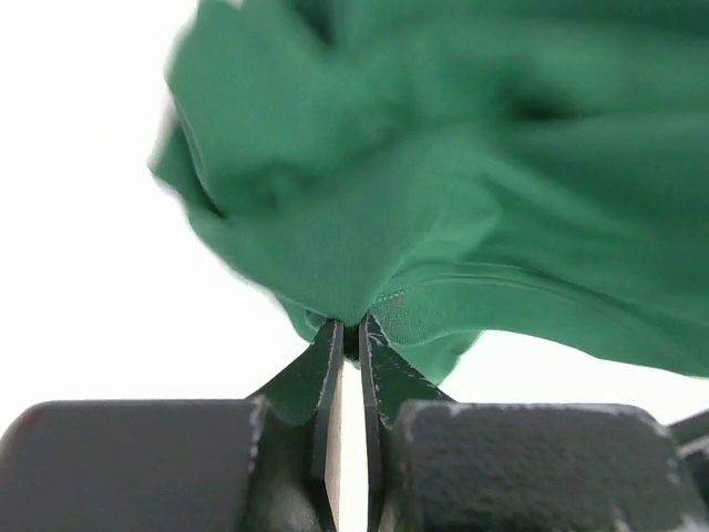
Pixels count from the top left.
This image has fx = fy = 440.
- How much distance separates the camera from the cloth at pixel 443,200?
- roughly 0.18 m
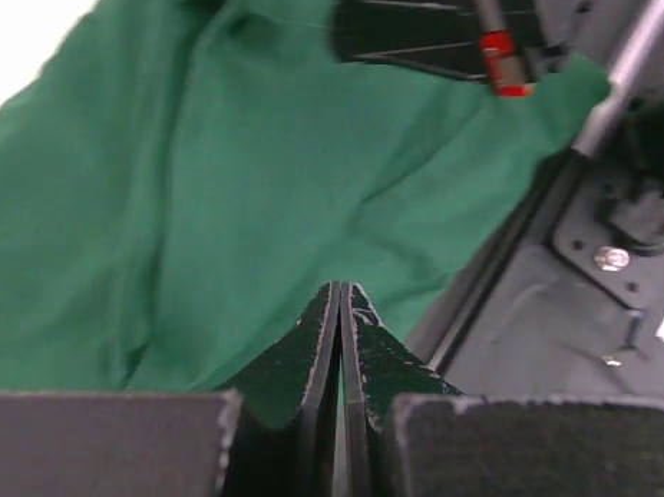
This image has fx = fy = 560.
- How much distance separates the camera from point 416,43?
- roughly 0.19 m
